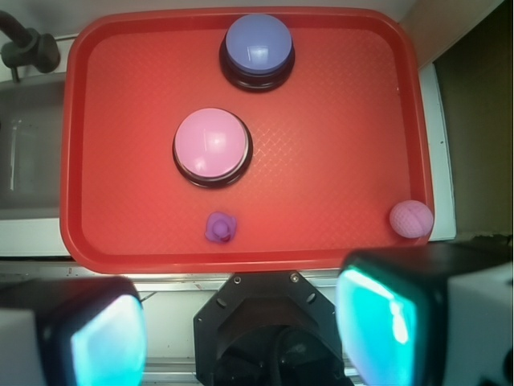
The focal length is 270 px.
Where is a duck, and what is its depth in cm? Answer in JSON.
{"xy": [221, 227], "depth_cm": 27.1}
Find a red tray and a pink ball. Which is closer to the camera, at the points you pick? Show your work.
Red tray: at (337, 104), depth ≈ 31.8 cm
Pink ball: at (412, 219), depth ≈ 27.7 cm
Compare the depths: 27.7 < 31.8
Closer to the camera: pink ball
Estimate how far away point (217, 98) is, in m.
0.314
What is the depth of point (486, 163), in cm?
27.9
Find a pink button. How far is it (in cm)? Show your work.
Pixel: (211, 145)
Edge pixels: (212, 108), (212, 184)
Size in the image = 184 - 108 = 76 px
Physical size ≈ 7.9 cm
Depth = focal length × physical size / size in the image = 270 × 7.9 / 76 = 28.1 cm
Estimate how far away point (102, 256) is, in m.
0.287
